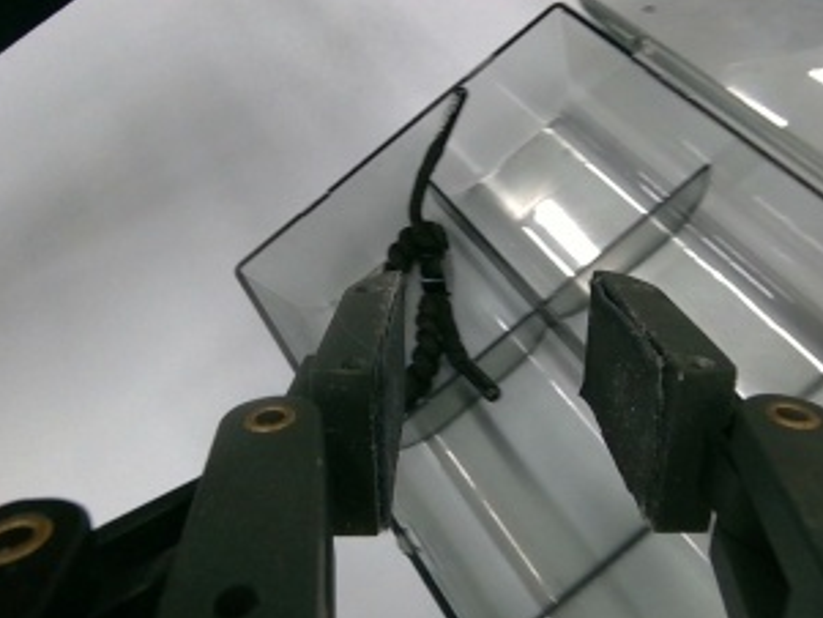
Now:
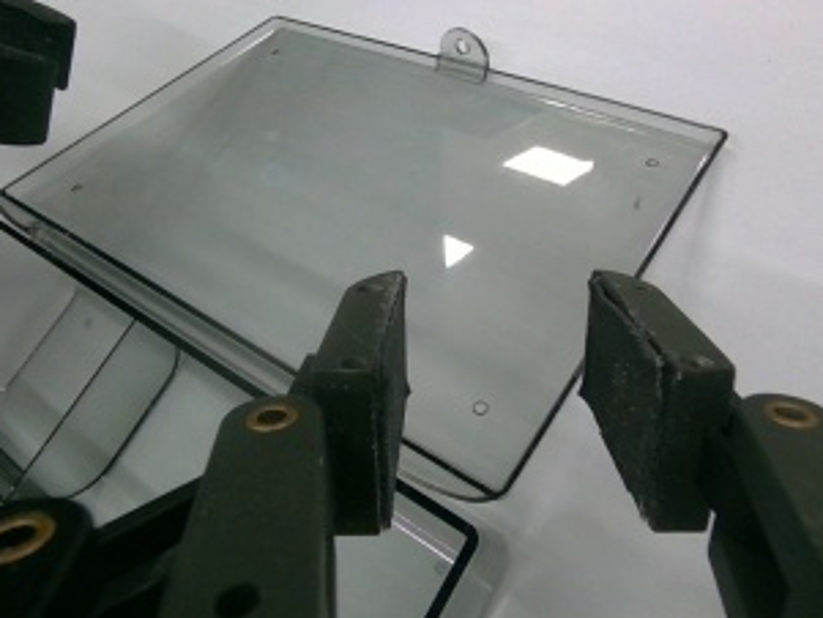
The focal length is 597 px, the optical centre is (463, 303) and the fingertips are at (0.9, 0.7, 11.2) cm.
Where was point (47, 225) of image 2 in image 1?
[640, 38]
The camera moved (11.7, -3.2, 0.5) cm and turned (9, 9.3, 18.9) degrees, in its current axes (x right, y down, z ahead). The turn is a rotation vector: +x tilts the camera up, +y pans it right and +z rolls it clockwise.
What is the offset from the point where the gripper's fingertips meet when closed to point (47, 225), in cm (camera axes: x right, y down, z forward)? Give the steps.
In image 1: (640, 38)
Lens distortion: small
Without the rotation = (640, 38) rotated by (-9, -9.3, -18.9) degrees = (461, 123)
Shift in x = 461 - 47 = 414 px
Pixels from centre = 461 - 463 = -2 px
Depth = (focal length * move right - pixels from centre * move ahead) / shift = (597 * 11.7 - (-2) * 0.5) / 414 = (6984.9 - (-1)) / 414 = 6985.9 / 414 = 16.9 cm
Right of the camera = (x - centre x) * depth / focal length = (47 - 463) * 16.9 / 597 = -11.8 cm
Down from the camera = (y - centre y) * depth / focal length = (225 - 303) * 16.9 / 597 = -2.2 cm
Offset = (right, down, depth) - fingertips = (-11.8, -2.2, 16.9) - (0.9, 0.7, 11.2) = (-12.7, -2.9, 5.7) cm
If I closed now, would that point be between the fingertips? no
